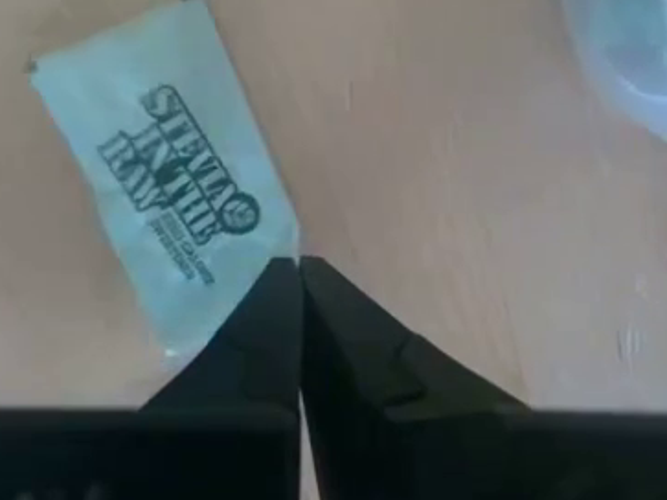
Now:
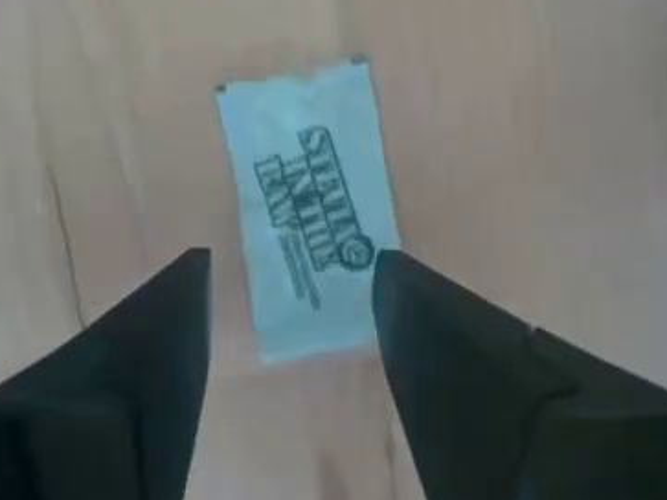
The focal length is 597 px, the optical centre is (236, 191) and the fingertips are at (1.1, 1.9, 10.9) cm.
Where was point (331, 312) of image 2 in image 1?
[226, 282]
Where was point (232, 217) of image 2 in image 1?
[90, 213]
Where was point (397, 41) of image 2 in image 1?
out of view
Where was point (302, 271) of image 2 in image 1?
[184, 250]
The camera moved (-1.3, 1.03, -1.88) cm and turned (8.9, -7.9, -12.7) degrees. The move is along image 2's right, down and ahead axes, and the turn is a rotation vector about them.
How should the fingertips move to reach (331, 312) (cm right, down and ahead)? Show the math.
Same point in image 1: (226, 282)
Lens distortion: small
Corrected for the turn = (226, 282) rotated by (-8.9, 7.9, 12.7) degrees = (278, 385)
Shift in y = 385 - 312 = 73 px
Pixels from centre = 385 - 191 = 194 px
Depth = (focal length · move down - pixels from centre · move ahead) / shift = (597 · 1.03 - 194 · (-1.88)) / 73 = (614.91 - (-364.72)) / 73 = 979.63 / 73 = 13.4 cm
Right of the camera = (x - centre x) · depth / focal length = (331 - 236) · 13.4 / 597 = 2.1 cm
Down from the camera = (y - centre y) · depth / focal length = (312 - 191) · 13.4 / 597 = 2.7 cm
Offset = (right, down, depth) - fingertips = (2.1, 2.7, 13.4) - (1.1, 1.9, 10.9) = (1.0, 0.8, 2.5) cm
Would closing now pinch that exact spot? no
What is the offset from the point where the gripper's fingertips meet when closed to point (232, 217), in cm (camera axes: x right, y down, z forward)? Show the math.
Same point in image 1: (90, 213)
Lens distortion: small
Corrected for the turn = (90, 213) rotated by (-8.9, 7.9, 12.7) degrees = (162, 281)
Shift in x = 162 - 232 = -70 px
Pixels from centre = 162 - 236 = -74 px
Depth = (focal length · move right - pixels from centre · move ahead) / shift = (597 · (-1.3) - (-74) · (-1.88)) / (-70) = (-776.1 - 139.12) / (-70) = -915.22 / (-70) = 13.1 cm
Right of the camera = (x - centre x) · depth / focal length = (232 - 236) · 13.1 / 597 = -0.1 cm
Down from the camera = (y - centre y) · depth / focal length = (217 - 191) · 13.1 / 597 = 0.6 cm
Offset = (right, down, depth) - fingertips = (-0.1, 0.6, 13.1) - (1.1, 1.9, 10.9) = (-1.2, -1.3, 2.2) cm
Would closing now pinch that exact spot? no
